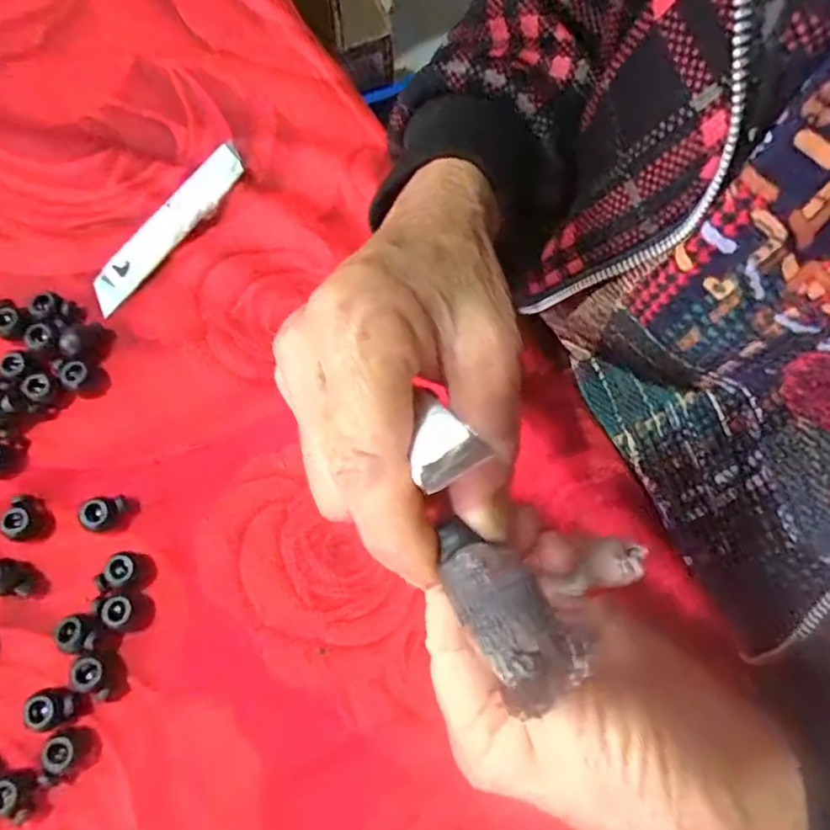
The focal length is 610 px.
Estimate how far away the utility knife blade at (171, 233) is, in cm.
30.1
